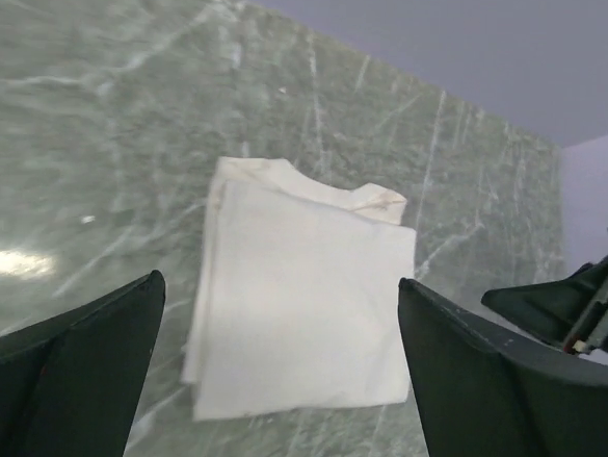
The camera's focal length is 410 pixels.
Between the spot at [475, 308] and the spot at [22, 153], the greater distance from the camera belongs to the spot at [475, 308].
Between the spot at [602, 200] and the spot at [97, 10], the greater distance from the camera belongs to the spot at [602, 200].
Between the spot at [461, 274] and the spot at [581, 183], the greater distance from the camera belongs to the spot at [581, 183].
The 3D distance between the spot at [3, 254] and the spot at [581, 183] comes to 90 cm.
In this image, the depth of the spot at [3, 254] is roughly 30 cm.
